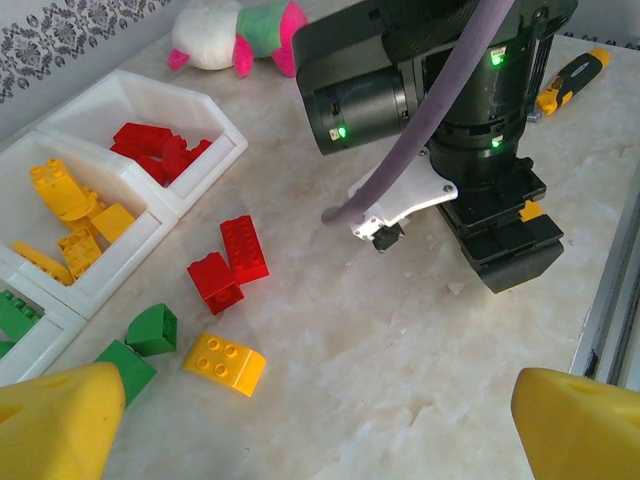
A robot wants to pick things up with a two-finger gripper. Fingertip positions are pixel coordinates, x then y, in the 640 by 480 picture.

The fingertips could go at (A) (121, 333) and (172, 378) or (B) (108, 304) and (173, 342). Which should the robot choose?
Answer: A

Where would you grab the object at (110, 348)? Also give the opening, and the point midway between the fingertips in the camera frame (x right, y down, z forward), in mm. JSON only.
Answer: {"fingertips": [[119, 327], [183, 374]], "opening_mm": 80, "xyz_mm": [-138, 90, 331]}

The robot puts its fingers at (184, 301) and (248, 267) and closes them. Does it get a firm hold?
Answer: Yes

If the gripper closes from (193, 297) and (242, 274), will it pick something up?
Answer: Yes

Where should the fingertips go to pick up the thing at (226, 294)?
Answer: [[191, 302], [243, 271]]

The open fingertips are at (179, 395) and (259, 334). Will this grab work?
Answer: Yes

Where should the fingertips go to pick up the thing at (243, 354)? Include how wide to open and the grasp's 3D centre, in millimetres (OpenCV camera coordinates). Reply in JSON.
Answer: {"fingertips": [[208, 396], [239, 335]], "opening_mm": 54, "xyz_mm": [-72, 99, 320]}

